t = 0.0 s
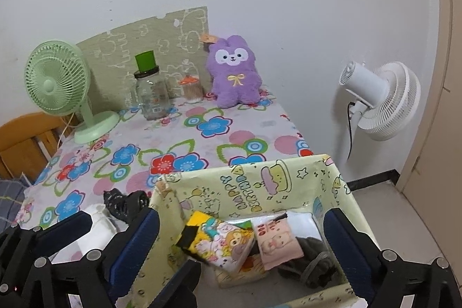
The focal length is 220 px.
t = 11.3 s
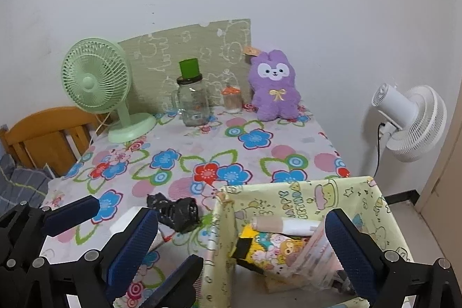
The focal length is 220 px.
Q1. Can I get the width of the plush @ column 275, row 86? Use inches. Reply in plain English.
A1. Something like 4.9 inches.

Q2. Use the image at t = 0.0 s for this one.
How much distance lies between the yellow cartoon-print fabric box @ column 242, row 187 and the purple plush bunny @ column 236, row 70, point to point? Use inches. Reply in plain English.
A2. Looks like 15.6 inches.

